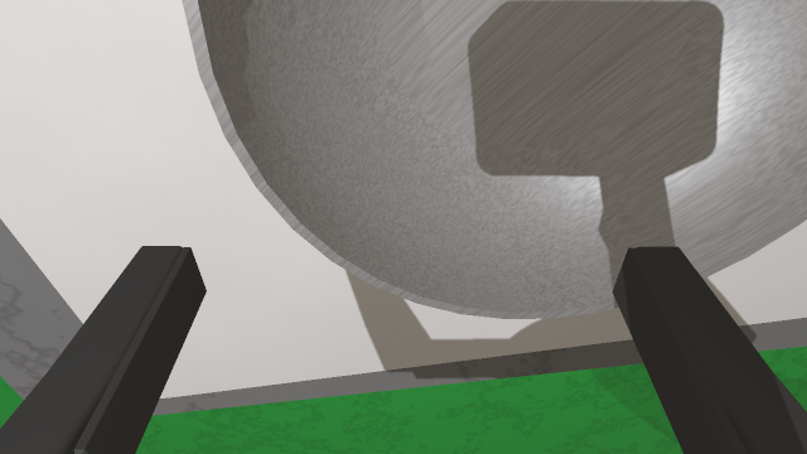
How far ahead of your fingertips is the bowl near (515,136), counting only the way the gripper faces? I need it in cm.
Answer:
7.9cm
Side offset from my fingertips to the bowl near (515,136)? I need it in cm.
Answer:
Right by 3.6cm
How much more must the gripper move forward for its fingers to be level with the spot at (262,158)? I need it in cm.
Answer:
3.5cm
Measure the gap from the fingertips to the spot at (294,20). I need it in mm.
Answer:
74mm
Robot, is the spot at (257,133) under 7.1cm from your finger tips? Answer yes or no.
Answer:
Yes
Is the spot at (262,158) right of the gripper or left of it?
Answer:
Left
